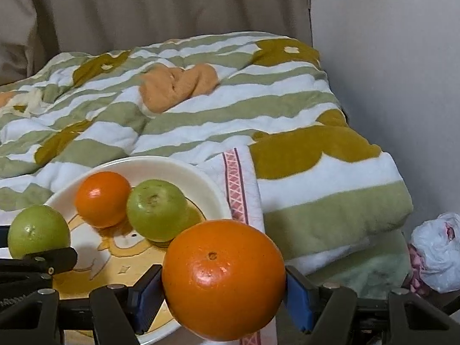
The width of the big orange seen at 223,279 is 4.9 cm.
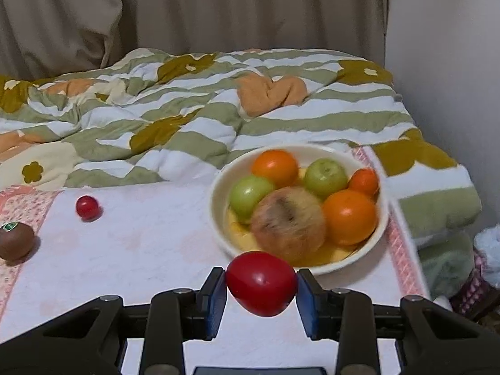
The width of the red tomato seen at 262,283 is 2.9 cm.
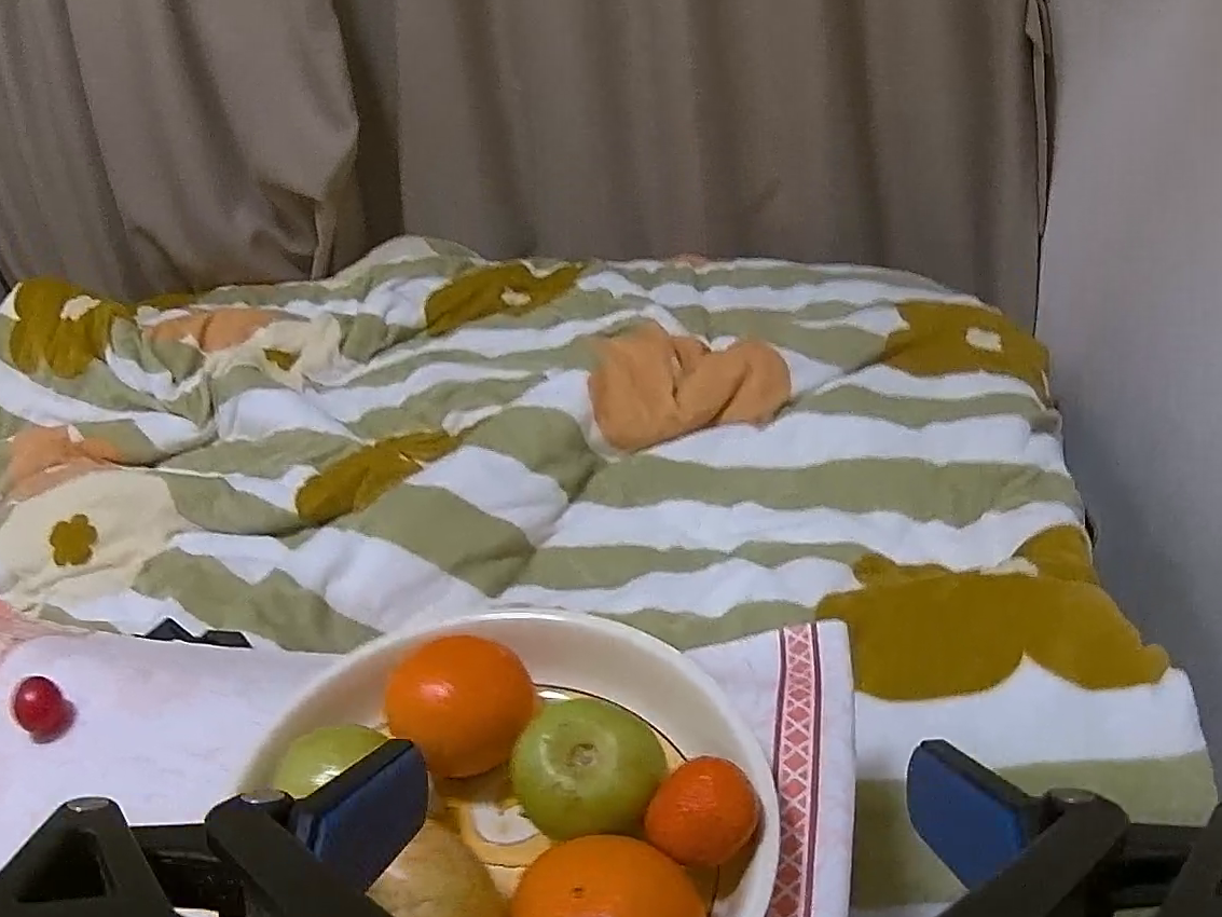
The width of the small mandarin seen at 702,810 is 3.2 cm.
